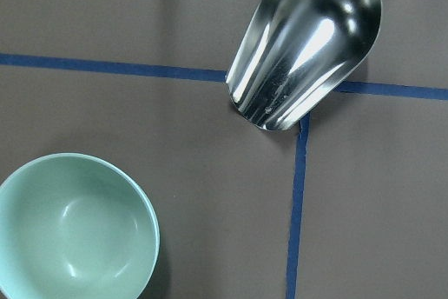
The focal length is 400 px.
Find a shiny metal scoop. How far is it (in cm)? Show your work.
Position in the image: (304, 56)
Opposite edges: (246, 28), (349, 75)
Apparent size = √((349 - 246)² + (75 - 28)²) = 113 px
True size ≈ 9.5 cm
Distance = focal length · true size / apparent size = 400 · 9.5 / 113 = 33.6 cm
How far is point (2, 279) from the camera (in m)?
0.33
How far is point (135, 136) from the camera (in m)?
0.37
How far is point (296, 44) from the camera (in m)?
0.34
